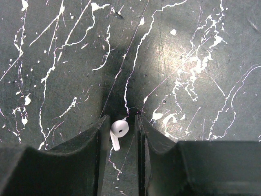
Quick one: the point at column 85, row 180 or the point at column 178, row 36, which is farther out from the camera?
The point at column 178, row 36.

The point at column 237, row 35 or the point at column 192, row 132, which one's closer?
The point at column 237, row 35.

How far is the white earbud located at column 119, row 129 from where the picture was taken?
15.5 cm.

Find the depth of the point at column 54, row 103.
15.2 cm.

